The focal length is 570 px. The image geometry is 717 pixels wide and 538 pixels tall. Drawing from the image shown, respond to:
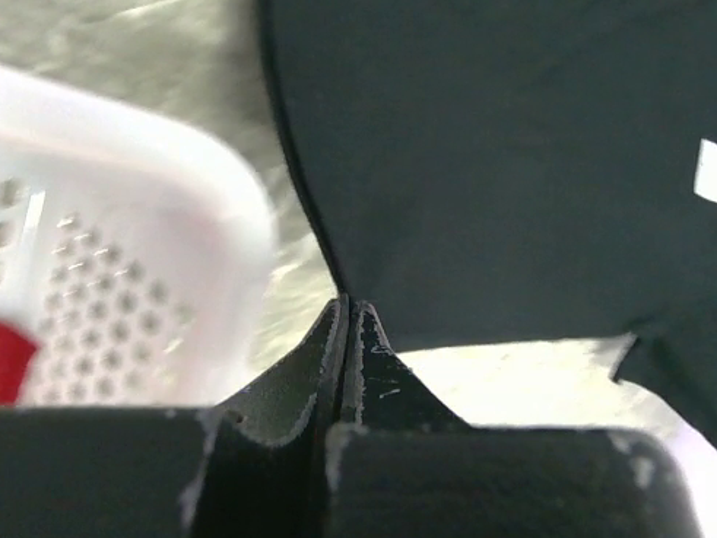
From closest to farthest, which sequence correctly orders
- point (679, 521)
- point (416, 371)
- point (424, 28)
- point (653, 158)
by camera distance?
point (679, 521) < point (424, 28) < point (416, 371) < point (653, 158)

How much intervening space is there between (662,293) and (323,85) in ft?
1.270

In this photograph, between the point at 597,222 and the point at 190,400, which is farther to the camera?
the point at 597,222

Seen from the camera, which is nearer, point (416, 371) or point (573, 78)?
point (573, 78)

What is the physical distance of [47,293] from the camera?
0.214 meters

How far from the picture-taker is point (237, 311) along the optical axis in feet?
0.518

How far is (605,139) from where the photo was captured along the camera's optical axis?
15.39 inches

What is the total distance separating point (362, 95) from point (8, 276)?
0.168 meters

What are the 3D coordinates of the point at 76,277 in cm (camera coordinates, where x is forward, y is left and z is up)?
(20.0, 9.8, -0.3)

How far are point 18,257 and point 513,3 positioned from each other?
0.266 m

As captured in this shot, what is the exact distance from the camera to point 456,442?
0.108ft

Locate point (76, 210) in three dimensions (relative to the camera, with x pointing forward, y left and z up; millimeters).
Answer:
(199, 97, 20)

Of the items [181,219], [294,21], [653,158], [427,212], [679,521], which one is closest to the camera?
[679,521]

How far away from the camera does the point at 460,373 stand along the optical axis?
41.9 centimetres

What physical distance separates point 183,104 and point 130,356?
104mm

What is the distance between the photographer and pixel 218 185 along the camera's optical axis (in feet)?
0.450

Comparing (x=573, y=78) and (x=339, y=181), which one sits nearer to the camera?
(x=339, y=181)

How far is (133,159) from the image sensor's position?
0.125 meters

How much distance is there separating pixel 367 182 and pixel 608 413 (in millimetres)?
463

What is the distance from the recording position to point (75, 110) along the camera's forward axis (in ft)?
0.376

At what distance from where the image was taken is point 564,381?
1.714ft

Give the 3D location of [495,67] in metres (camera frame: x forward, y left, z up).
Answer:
(0.311, -0.076, 0.112)

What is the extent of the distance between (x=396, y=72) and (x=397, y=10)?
0.028 m
